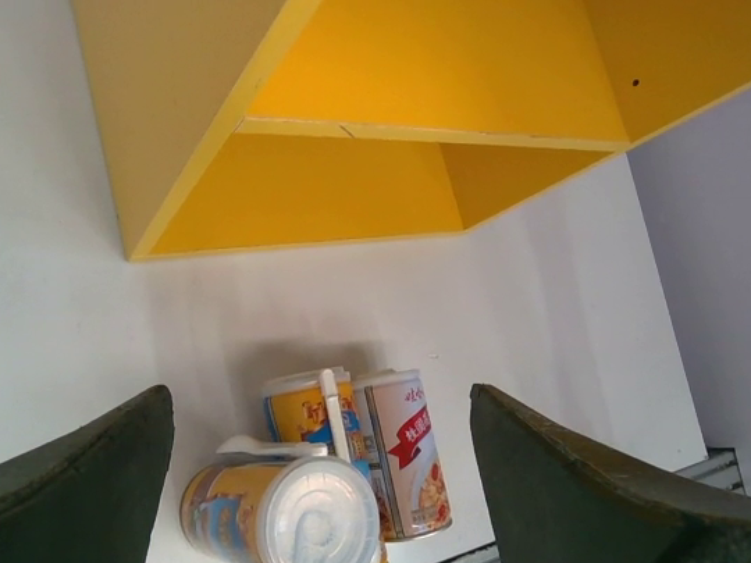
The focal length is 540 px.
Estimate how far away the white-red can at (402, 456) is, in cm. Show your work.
True size ≈ 12.1 cm
Endpoints: (383, 371), (420, 535)
Size in the image = √((420 − 383)² + (535 − 371)²) = 168 px
Distance = focal length × true size ÷ size in the image = 540 × 12.1 ÷ 168 = 38.9 cm
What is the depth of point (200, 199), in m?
0.42
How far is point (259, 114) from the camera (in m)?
0.23
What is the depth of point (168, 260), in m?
0.40
